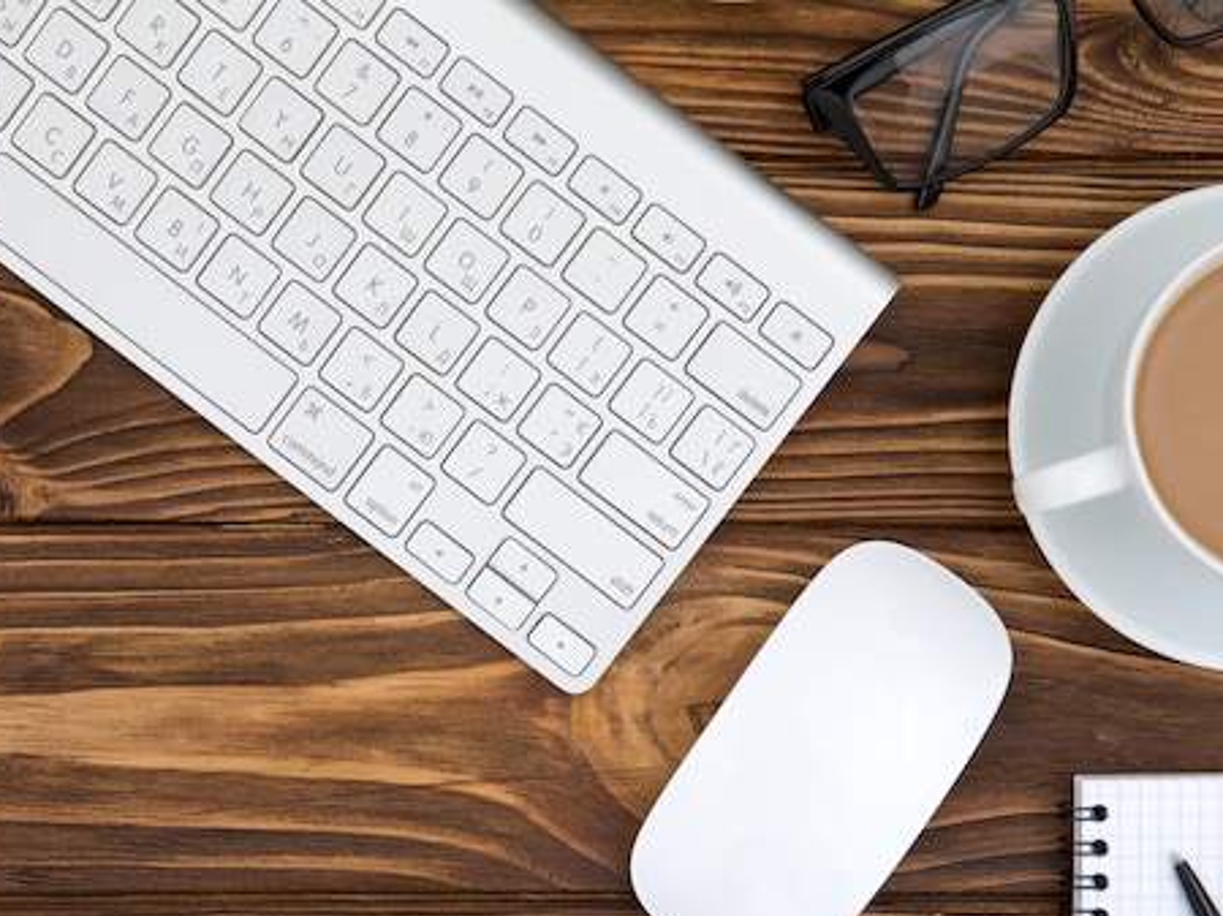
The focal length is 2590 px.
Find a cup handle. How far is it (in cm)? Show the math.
Pixel: (1072, 482)
Endpoints: (1017, 498), (1126, 463)
Size in pixels = sqrt((1126 - 1017)^2 + (498 - 463)^2) = 114 px
True size ≈ 2.6 cm
Distance = focal length * true size / size in pixels = 2590 * 2.6 / 114 = 59.1 cm
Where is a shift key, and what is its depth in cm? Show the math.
Pixel: (582, 539)
Endpoints: (520, 490), (648, 585)
Size in pixels = sqrt((648 - 520)^2 + (585 - 490)^2) = 159 px
True size ≈ 4.0 cm
Distance = focal length * true size / size in pixels = 2590 * 4.0 / 159 = 65.2 cm
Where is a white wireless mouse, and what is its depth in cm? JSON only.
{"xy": [824, 762], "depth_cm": 64.5}
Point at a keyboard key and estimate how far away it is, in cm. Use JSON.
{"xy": [131, 297], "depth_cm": 64.6}
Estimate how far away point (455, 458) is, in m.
0.645
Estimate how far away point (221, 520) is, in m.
0.664
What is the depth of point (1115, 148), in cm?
66.7
